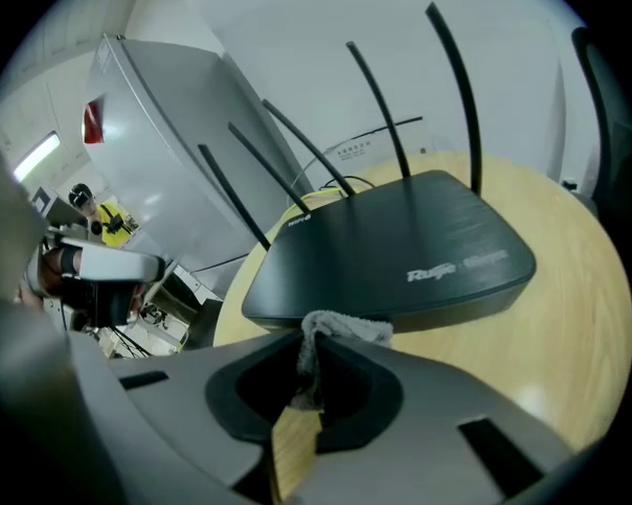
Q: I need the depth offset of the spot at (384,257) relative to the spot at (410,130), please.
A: Approx. -191 millimetres
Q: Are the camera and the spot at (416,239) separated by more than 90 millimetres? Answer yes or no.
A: Yes
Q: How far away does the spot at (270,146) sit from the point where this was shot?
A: Approx. 616 millimetres
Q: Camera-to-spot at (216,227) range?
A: Approx. 378 millimetres
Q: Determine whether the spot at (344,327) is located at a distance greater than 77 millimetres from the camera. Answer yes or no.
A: Yes
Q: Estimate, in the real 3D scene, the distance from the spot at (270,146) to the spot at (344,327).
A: Approx. 771 millimetres
